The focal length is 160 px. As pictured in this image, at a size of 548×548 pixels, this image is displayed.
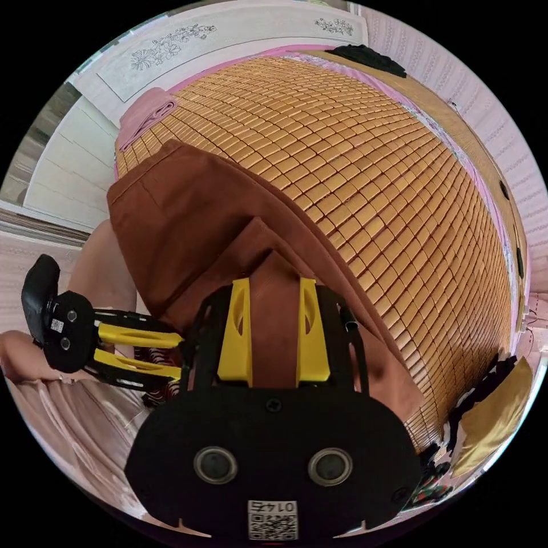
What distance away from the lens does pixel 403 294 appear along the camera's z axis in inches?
8.41

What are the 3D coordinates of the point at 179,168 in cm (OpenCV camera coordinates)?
(-15.6, -18.4, 19.6)

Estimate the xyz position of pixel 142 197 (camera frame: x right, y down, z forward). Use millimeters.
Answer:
(-219, -140, 190)

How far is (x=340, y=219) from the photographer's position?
0.225m

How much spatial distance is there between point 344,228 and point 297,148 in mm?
179

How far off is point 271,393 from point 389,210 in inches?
12.30

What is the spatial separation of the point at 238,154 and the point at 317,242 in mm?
226

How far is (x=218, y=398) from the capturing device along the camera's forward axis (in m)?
0.046

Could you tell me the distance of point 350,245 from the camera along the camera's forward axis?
0.223 metres

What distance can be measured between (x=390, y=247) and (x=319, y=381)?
257 mm

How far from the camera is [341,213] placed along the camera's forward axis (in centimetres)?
22.6

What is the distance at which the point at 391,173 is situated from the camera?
0.222m

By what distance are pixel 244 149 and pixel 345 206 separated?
214 mm

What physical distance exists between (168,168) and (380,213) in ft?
1.205

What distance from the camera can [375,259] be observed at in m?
0.221

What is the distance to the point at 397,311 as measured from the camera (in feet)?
0.695

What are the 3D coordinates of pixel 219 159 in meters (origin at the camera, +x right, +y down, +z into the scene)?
(-0.089, -0.197, 0.206)

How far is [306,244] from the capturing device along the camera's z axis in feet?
0.646
